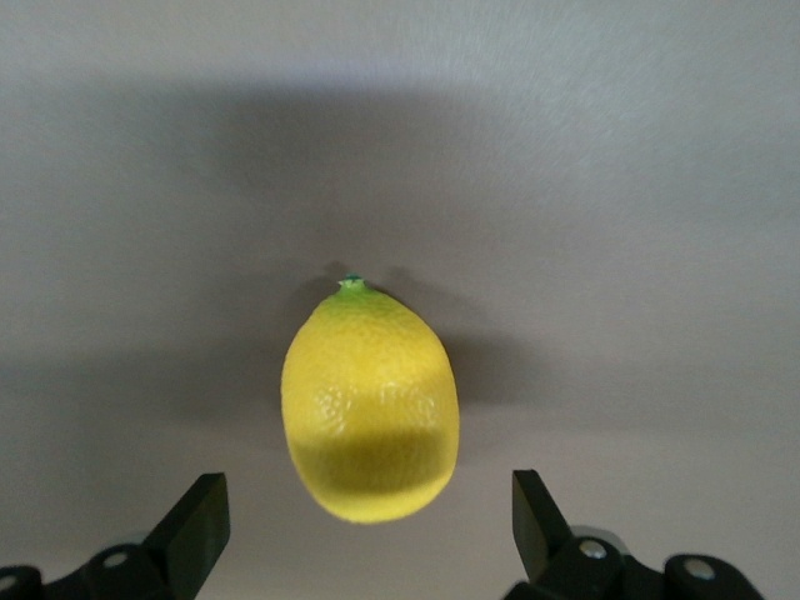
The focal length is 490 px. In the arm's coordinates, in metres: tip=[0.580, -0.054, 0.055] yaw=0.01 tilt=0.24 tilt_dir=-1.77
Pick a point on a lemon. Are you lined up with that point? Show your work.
Lemon: at (370, 419)
Going straight down, the gripper lands at: (371, 478)
Offset right in the picture ≈ 0.000 m
Offset up in the picture ≈ 0.020 m
Picture right, in the arm's axes = (cos(yaw), sin(yaw)) = (cos(0.01), sin(0.01)) = (1.000, 0.010)
Picture up, in the arm's axes = (-sin(yaw), cos(yaw)) = (-0.010, 1.000)
Move = offset right × picture right + offset up × picture up = 0.000 × (1.000, 0.010) + 0.020 × (-0.010, 1.000) = (0.000, 0.020) m
Target = tip + move = (0.580, -0.054) + (0.000, 0.020) = (0.580, -0.034) m
Length of the move = √(0.000² + 0.020²) = 0.02000 m
Lined up (within 0.02 m)? 0.02000 ≥ 0.02, so no
